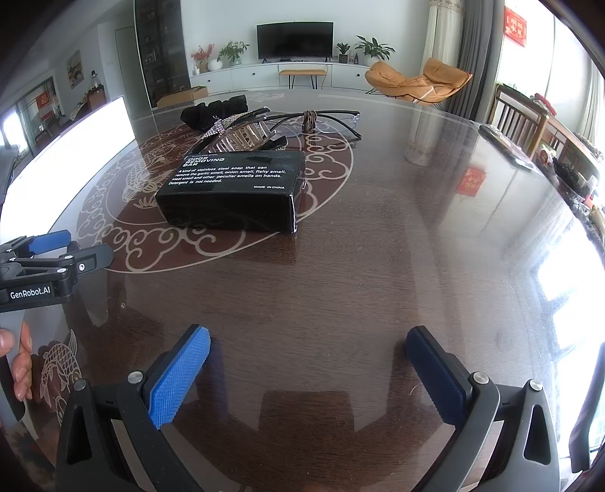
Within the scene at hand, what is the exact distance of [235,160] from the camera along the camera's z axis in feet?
0.510

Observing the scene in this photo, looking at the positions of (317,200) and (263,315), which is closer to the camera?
(263,315)

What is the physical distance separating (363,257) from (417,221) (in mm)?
62

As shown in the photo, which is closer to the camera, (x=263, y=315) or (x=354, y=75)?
(x=263, y=315)

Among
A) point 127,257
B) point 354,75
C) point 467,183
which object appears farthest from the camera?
point 354,75

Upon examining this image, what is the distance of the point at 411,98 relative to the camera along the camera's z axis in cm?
132.0

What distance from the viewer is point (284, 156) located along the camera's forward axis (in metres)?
0.156

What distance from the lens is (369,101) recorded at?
0.390m

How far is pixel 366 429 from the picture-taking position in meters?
0.086

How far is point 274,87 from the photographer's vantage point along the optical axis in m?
2.167

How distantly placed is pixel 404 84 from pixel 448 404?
6.231ft

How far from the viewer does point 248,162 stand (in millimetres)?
153

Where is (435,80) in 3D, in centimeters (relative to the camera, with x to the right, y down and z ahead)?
(116.0, -162.1, 138.5)

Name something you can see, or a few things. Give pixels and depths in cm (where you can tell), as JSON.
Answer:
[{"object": "dark round table", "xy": [378, 265], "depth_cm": 14.3}, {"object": "black fabric scrunchie", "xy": [214, 110], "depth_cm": 26.3}, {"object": "cluttered side table", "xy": [575, 167]}, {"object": "bright white panel", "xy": [68, 140]}, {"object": "black box", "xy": [231, 189], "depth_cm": 13.4}]

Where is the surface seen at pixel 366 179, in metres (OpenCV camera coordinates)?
(0.056, -0.074, 0.200)

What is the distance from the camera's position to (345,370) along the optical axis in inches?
4.13

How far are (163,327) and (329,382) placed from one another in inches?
3.89

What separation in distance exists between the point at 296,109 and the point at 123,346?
39.5 cm
